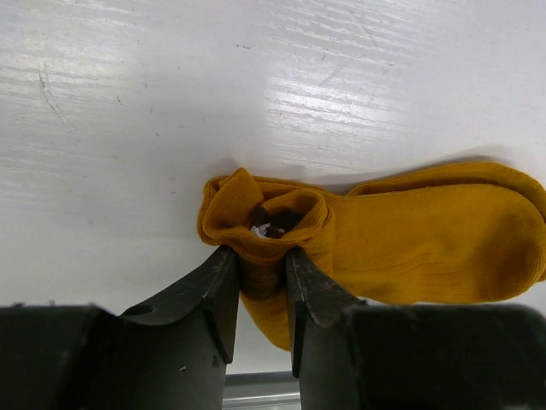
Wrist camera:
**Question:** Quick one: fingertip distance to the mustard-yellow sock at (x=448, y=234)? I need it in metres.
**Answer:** Approx. 0.095 m.

